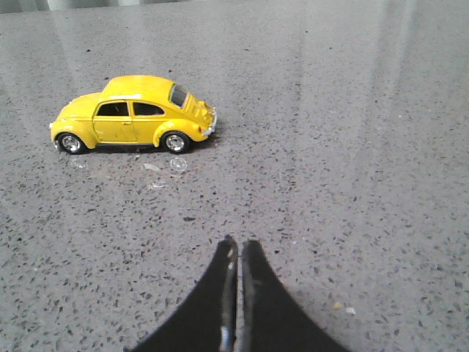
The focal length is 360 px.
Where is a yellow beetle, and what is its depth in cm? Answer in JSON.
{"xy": [133, 114], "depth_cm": 22.8}
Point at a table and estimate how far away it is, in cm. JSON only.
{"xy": [381, 146], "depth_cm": 23.5}
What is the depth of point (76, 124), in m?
0.23
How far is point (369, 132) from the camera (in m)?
0.25
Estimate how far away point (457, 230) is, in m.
0.18
